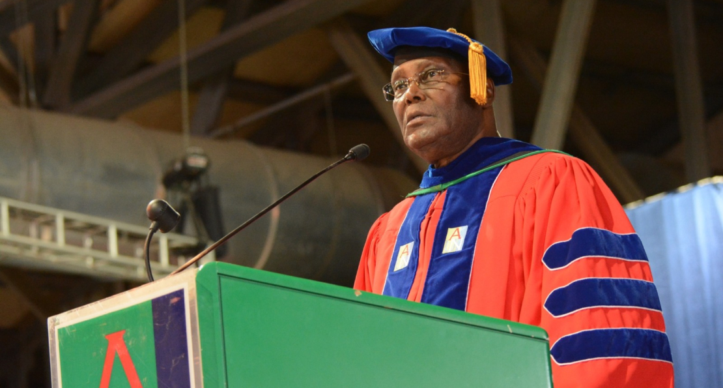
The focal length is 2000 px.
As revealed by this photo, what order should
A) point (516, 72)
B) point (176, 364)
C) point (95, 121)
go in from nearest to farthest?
point (176, 364), point (95, 121), point (516, 72)

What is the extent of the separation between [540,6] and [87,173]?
5.87m

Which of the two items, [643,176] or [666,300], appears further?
[643,176]

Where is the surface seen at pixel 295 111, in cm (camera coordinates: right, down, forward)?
(-59, -73, 1791)

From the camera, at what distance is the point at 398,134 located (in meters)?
13.9

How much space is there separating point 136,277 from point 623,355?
7531mm

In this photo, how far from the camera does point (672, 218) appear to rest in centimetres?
851

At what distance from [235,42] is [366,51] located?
1.30 metres

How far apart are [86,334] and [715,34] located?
1788cm

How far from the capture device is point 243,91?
17.2 meters

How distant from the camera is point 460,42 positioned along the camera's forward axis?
4.17m

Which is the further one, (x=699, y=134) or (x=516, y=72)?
(x=516, y=72)

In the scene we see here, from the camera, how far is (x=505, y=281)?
11.6 ft

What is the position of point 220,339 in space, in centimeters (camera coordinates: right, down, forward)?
(-17, 17, 236)

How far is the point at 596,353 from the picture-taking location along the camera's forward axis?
3148mm

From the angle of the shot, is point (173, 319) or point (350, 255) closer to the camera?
point (173, 319)

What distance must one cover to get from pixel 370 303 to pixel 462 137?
1601 mm

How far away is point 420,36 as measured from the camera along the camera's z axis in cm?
420

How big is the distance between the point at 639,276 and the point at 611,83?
57.6ft

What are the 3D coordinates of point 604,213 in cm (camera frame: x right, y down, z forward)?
(43, 3, 357)

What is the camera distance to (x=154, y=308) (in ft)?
8.13

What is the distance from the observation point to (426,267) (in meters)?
3.82

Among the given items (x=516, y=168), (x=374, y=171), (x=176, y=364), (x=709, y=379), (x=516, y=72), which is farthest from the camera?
(x=516, y=72)
